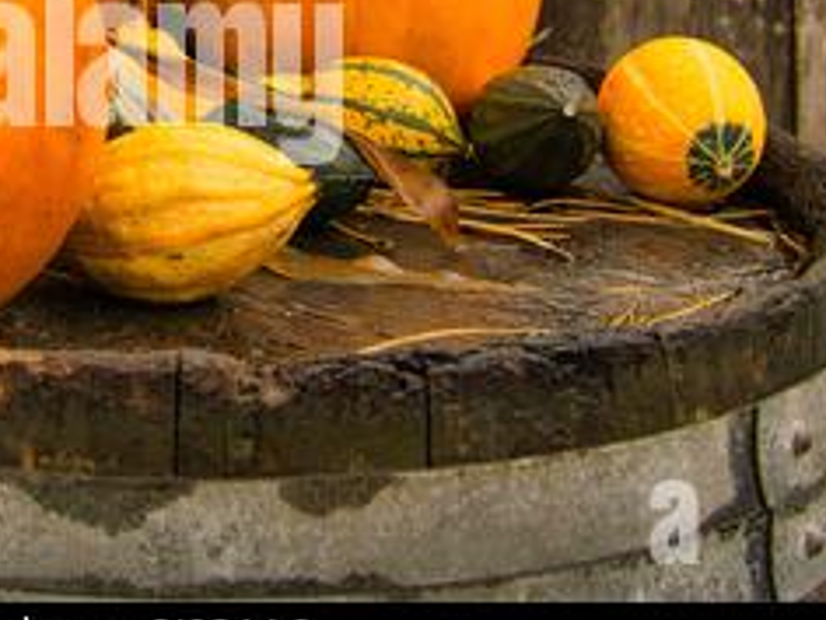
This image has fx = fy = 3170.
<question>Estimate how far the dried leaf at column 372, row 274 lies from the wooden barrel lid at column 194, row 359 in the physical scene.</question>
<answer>0.27 meters.</answer>
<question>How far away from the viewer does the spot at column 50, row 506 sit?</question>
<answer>1.24 meters.</answer>
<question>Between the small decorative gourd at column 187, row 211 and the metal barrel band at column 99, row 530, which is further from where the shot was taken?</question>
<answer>The small decorative gourd.</answer>
